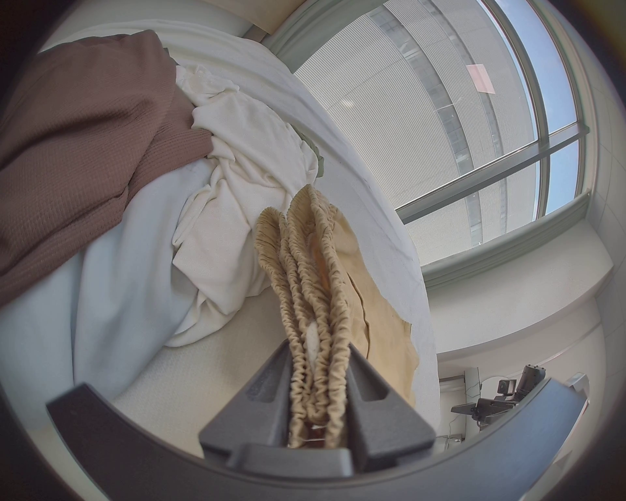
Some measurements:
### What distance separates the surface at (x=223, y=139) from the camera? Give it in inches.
It's about 5 inches away.

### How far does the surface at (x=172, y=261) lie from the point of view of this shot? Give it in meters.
The depth is 0.09 meters.

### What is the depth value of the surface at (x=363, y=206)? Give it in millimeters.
495 millimeters.

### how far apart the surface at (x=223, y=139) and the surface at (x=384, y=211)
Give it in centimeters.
About 76 centimeters, straight-line.

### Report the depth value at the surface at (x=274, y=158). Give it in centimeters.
Approximately 16 centimeters.

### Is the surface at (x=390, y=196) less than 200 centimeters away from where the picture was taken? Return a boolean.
true

